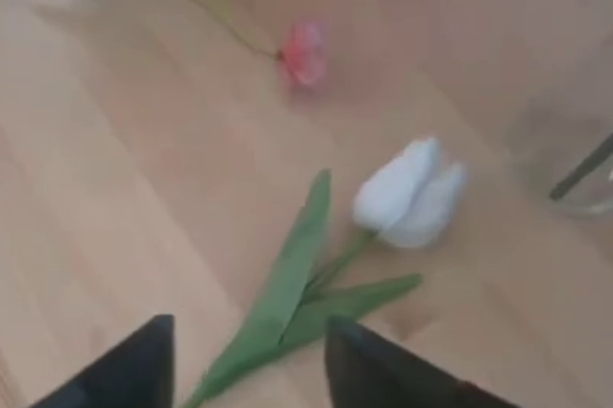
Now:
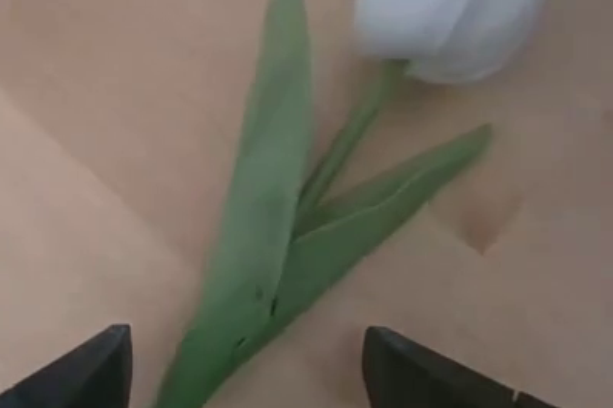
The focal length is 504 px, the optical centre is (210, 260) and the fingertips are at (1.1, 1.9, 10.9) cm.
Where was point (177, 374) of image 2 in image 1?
[218, 365]
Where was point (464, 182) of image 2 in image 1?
[401, 302]
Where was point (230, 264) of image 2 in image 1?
[265, 310]
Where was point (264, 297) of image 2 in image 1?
[276, 332]
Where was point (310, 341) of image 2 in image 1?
[297, 370]
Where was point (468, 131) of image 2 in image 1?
[407, 274]
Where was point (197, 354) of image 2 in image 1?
[231, 355]
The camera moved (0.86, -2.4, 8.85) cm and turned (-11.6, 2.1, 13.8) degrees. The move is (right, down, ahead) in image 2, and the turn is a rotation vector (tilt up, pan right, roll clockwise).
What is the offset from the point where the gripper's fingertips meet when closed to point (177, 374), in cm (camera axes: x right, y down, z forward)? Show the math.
In image 1: (218, 365)
Lens distortion: small
Without the rotation = (218, 365) rotated by (11.6, -2.1, -13.8) degrees = (212, 260)
Parallax in y = 260 - 374 = -114 px
Pixels from centre = 260 - 260 = 0 px
Depth = (focal length * move down - pixels from centre * move ahead) / parallax = (504 * (-2.4) - 0 * 8.85) / (-114) = (-1209.6 - 0) / (-114) = -1209.6 / (-114) = 10.6 cm
Right of the camera = (x - centre x) * depth / focal length = (177 - 210) * 10.6 / 504 = -0.7 cm
Down from the camera = (y - centre y) * depth / focal length = (374 - 260) * 10.6 / 504 = 2.4 cm
From the fingertips = (right, down, depth) - fingertips = (-0.7, 2.4, 10.6) - (1.1, 1.9, 10.9) = (-1.8, 0.5, -0.3) cm
Between the fingers? yes
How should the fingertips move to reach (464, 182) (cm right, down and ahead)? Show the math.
In image 1: (401, 302)
Lens distortion: small
Without the rotation = (401, 302) rotated by (11.6, -2.1, -13.8) degrees = (375, 156)
Parallax in x = 375 - 464 = -89 px
Pixels from centre = 375 - 210 = 165 px
Depth = (focal length * move right - pixels from centre * move ahead) / parallax = (504 * 0.86 - 165 * 8.85) / (-89) = (433.44 - 1460.25) / (-89) = -1026.81 / (-89) = 11.5 cm
Right of the camera = (x - centre x) * depth / focal length = (464 - 210) * 11.5 / 504 = 5.8 cm
Down from the camera = (y - centre y) * depth / focal length = (182 - 260) * 11.5 / 504 = -1.8 cm
From the fingertips = (right, down, depth) - fingertips = (5.8, -1.8, 11.5) - (1.1, 1.9, 10.9) = (4.7, -3.7, 0.6) cm
Between the fingers? no
